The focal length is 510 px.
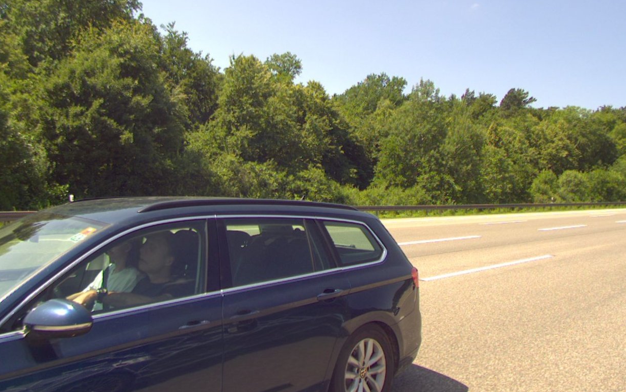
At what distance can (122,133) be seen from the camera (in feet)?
77.6

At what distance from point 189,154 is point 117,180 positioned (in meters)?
5.76

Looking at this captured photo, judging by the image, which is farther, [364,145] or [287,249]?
[364,145]

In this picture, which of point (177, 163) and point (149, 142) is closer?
point (149, 142)

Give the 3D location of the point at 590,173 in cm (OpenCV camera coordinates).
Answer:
(4175, -336, 8275)

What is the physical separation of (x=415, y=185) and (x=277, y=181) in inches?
649

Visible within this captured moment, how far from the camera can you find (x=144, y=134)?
88.6ft

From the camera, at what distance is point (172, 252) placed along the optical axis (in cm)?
397

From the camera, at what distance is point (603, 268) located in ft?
36.6

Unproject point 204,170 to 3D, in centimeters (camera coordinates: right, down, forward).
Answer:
(-635, -145, 2911)

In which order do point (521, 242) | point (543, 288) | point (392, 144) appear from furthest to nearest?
point (392, 144)
point (521, 242)
point (543, 288)

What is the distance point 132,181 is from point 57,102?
5.11 m

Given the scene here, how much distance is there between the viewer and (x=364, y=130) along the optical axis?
60.2 m

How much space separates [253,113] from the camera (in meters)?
35.6

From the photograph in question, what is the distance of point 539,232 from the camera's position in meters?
21.1

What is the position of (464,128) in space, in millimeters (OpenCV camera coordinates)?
(13872, -6120, 49346)

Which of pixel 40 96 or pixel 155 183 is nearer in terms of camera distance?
pixel 40 96

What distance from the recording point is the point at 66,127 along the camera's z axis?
22205mm

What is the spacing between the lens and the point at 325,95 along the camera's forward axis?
5544 cm

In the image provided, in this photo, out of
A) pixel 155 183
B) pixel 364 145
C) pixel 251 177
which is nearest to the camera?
pixel 155 183

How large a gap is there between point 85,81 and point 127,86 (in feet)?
7.33

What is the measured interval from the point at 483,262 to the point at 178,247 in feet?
30.0

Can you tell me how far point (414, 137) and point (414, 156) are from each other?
11.1ft
